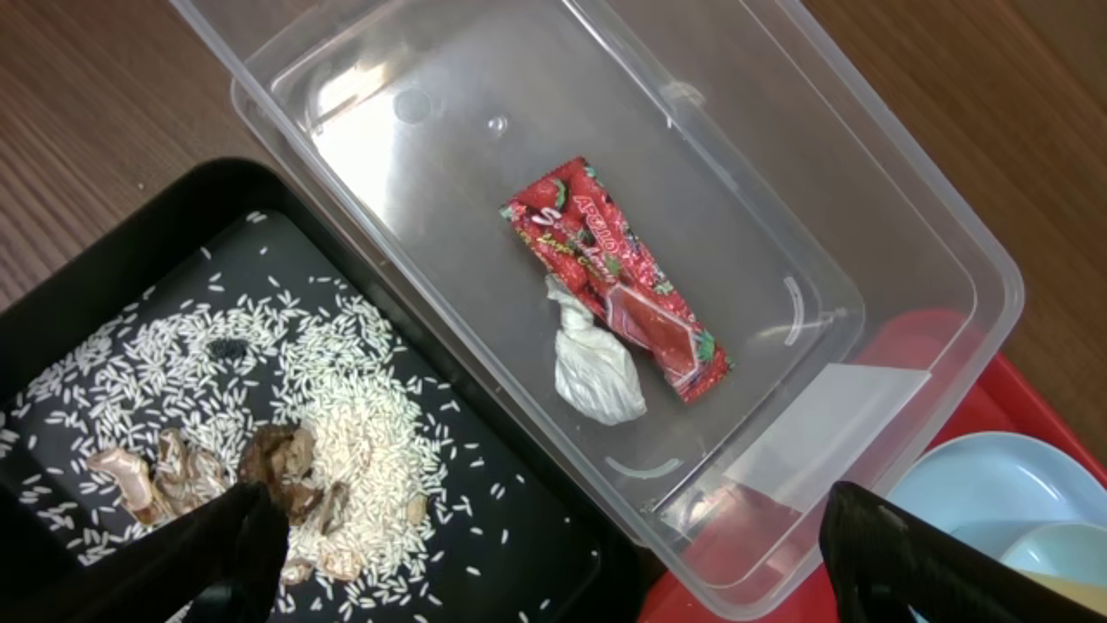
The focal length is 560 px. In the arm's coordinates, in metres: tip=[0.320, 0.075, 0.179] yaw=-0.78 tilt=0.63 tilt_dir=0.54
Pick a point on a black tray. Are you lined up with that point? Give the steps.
Black tray: pixel (566, 561)
Spot straight below the gripper: (484, 435)
Error right in the image ≈ 0.043 m
Error up in the image ≈ -0.062 m
Image right, in the arm's axes = (cos(yaw), sin(yaw)) = (cos(-0.78), sin(-0.78)) = (0.711, -0.703)
Image up, in the arm's axes = (-sin(yaw), cos(yaw)) = (0.703, 0.711)
Move = error right × image right + error up × image up = 0.043 × (0.711, -0.703) + (-0.062) × (0.703, 0.711) = (-0.013, -0.074) m
New position = tip + move = (0.320, 0.075) + (-0.013, -0.074) = (0.307, 0.001) m
Distance to move = √((-0.013)² + (-0.074)²) = 0.075 m
Lined up (within 0.02 m)? 0.075 ≥ 0.02, so no
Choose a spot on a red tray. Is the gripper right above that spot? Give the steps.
Red tray: pixel (1005, 405)
Spot straight below the gripper: (484, 435)
Error right in the image ≈ 0.313 m
Error up in the image ≈ 0.016 m
Image right, in the arm's axes = (cos(yaw), sin(yaw)) = (cos(-0.78), sin(-0.78)) = (0.711, -0.703)
Image up, in the arm's axes = (-sin(yaw), cos(yaw)) = (0.703, 0.711)
Move = error right × image right + error up × image up = 0.313 × (0.711, -0.703) + 0.016 × (0.703, 0.711) = (0.234, -0.209) m
New position = tip + move = (0.320, 0.075) + (0.234, -0.209) = (0.554, -0.134) m
Distance to move = √(0.234² + (-0.209)²) = 0.314 m
Lined up (within 0.02 m)? 0.314 ≥ 0.02, so no
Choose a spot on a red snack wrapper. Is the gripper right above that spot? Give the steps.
Red snack wrapper: pixel (566, 218)
Spot straight below the gripper: (484, 435)
Error right in the image ≈ 0.037 m
Error up in the image ≈ 0.108 m
Image right, in the arm's axes = (cos(yaw), sin(yaw)) = (cos(-0.78), sin(-0.78)) = (0.711, -0.703)
Image up, in the arm's axes = (-sin(yaw), cos(yaw)) = (0.703, 0.711)
Move = error right × image right + error up × image up = 0.037 × (0.711, -0.703) + 0.108 × (0.703, 0.711) = (0.102, 0.051) m
New position = tip + move = (0.320, 0.075) + (0.102, 0.051) = (0.422, 0.126) m
Distance to move = √(0.102² + 0.051²) = 0.114 m
Lined up (within 0.02 m)? 0.114 ≥ 0.02, so no
